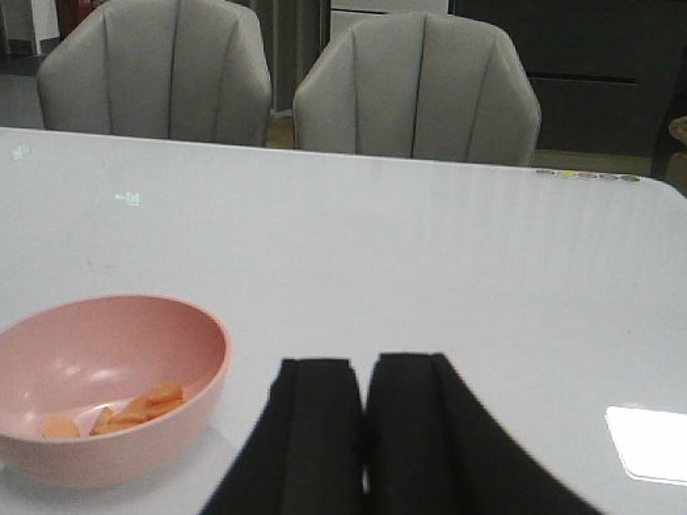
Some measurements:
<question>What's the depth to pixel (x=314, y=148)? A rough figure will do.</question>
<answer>125cm</answer>
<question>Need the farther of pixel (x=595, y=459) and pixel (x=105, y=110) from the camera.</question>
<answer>Pixel (x=105, y=110)</answer>
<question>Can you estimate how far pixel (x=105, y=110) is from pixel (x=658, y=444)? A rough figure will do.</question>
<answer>126cm</answer>
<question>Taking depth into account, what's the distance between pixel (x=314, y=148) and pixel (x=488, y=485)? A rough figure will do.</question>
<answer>120cm</answer>
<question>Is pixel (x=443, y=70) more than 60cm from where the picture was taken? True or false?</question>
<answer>True</answer>
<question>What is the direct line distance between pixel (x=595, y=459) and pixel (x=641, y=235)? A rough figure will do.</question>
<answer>39cm</answer>
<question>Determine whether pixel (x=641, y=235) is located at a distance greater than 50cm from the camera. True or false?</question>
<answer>True</answer>
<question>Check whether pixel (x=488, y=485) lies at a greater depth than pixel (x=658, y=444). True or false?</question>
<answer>False</answer>
